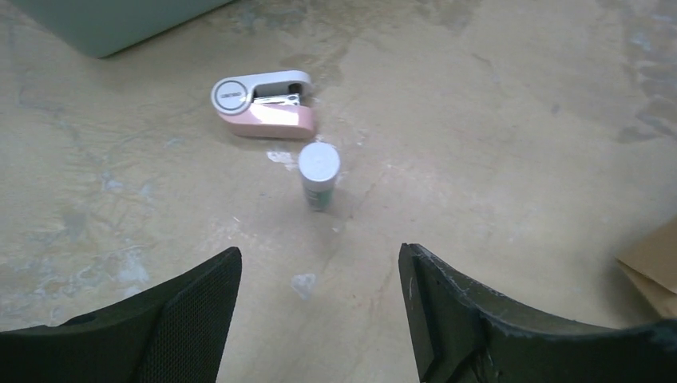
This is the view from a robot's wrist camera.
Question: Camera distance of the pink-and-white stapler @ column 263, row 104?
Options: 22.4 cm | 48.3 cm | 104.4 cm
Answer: 22.4 cm

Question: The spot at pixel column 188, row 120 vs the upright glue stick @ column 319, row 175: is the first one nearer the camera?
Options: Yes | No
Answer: No

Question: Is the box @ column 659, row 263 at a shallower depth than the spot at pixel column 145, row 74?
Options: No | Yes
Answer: Yes

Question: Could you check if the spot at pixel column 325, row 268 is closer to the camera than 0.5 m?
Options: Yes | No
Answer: Yes

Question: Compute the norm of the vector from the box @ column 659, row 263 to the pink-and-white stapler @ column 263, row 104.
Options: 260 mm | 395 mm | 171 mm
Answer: 260 mm

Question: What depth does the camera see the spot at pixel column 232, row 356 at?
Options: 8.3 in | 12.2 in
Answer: 8.3 in

